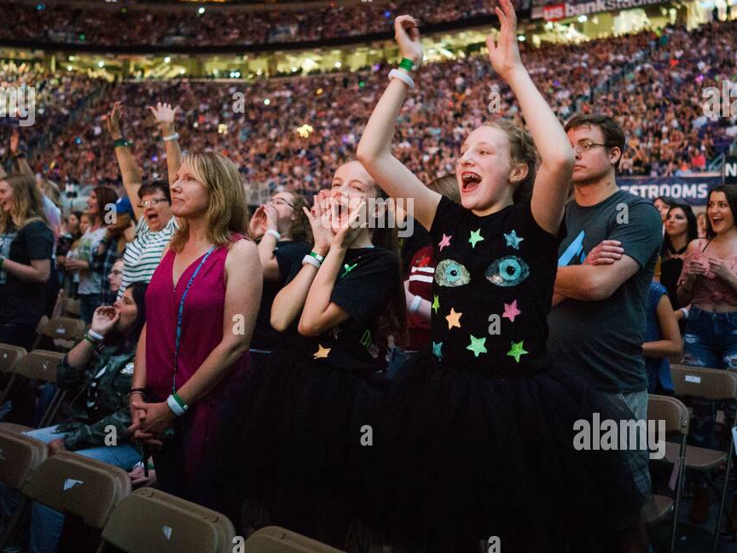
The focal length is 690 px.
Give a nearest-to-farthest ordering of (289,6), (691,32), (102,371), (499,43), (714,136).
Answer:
(499,43), (102,371), (714,136), (691,32), (289,6)

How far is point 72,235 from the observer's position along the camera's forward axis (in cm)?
770

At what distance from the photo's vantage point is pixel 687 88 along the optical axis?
726 inches

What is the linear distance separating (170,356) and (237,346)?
0.29 m

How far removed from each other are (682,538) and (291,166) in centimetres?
2227

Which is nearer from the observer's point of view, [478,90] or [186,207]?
[186,207]

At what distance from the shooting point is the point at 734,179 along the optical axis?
21.2 ft

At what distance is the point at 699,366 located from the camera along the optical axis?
4053 mm

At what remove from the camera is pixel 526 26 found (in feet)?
101

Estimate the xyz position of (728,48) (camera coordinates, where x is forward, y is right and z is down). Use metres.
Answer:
(19.24, 10.15, -6.43)

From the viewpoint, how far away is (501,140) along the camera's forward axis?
210 centimetres

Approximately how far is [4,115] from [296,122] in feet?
40.5

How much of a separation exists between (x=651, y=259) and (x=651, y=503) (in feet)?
3.03

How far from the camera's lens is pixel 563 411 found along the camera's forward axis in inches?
75.6

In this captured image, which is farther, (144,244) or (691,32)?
(691,32)

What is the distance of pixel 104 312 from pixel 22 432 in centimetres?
73

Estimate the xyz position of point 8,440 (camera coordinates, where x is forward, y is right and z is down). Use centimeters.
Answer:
(261, -136, 62)

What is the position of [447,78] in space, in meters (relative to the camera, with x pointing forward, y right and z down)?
(27.32, 3.15, -7.93)

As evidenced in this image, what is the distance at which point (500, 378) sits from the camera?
1.92m

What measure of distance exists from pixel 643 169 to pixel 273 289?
14323 mm

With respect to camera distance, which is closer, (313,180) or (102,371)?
(102,371)

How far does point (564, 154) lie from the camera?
178 cm

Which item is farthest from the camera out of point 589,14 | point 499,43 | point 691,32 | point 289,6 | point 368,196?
point 289,6
